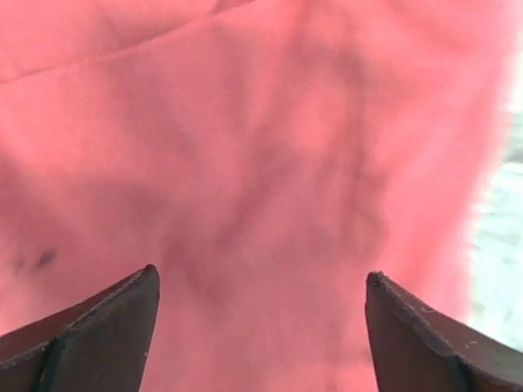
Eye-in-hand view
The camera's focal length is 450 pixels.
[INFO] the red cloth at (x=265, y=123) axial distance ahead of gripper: 0.069 meters
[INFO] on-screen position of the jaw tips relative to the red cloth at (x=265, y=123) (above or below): below
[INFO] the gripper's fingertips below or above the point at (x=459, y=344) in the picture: above
